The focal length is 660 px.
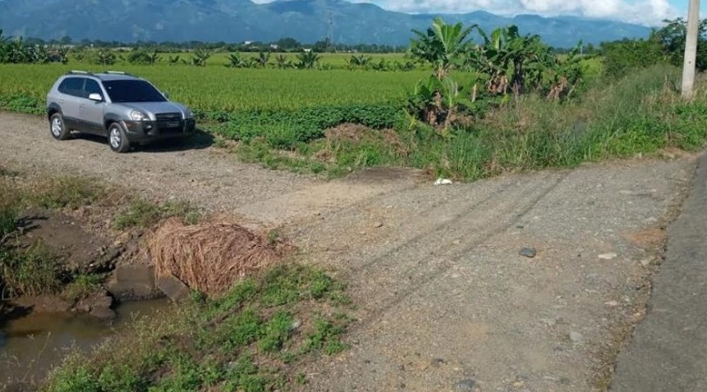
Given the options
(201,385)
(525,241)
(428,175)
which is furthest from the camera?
(428,175)

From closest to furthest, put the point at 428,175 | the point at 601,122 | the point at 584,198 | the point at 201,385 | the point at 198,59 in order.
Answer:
the point at 201,385
the point at 584,198
the point at 428,175
the point at 601,122
the point at 198,59

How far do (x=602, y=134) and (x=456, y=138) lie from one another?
2.91m

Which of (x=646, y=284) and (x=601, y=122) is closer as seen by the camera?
(x=646, y=284)

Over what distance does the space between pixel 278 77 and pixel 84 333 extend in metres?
25.9

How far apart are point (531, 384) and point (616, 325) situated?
55.9 inches

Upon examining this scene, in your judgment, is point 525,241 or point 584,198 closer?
point 525,241

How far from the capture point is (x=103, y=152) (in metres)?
13.6

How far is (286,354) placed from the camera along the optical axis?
5.31m

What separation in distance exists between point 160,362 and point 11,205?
5.32 meters

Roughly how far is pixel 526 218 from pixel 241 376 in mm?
5135

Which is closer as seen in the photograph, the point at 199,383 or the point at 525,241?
the point at 199,383

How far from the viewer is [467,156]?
1164 cm

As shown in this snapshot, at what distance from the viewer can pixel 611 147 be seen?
12.9 meters

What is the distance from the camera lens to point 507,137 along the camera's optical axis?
13287 millimetres

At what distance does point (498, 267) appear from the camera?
23.1 feet

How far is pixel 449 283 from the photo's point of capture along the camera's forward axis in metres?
6.65

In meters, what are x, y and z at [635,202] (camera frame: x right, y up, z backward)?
(4.19, -0.09, -9.70)

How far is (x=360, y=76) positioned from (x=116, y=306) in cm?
2722

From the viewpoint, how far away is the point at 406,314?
598 cm

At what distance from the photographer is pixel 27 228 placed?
8.93 meters

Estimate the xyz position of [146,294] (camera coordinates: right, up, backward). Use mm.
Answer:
(-2558, -1213, -8247)

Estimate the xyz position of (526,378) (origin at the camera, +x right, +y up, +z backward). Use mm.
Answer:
(1266, -1335, -4805)
